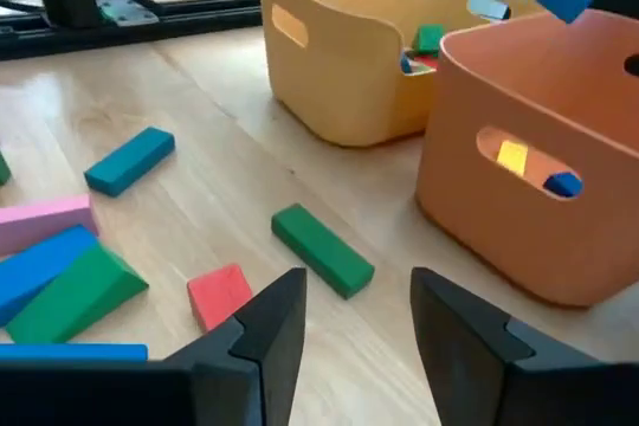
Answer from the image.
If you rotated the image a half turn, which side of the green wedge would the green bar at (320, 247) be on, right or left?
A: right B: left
B
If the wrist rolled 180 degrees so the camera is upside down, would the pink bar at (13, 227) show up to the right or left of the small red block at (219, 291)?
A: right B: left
A
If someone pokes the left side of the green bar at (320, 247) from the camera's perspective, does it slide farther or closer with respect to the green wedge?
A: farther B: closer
A
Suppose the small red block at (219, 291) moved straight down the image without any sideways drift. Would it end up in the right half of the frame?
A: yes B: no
B
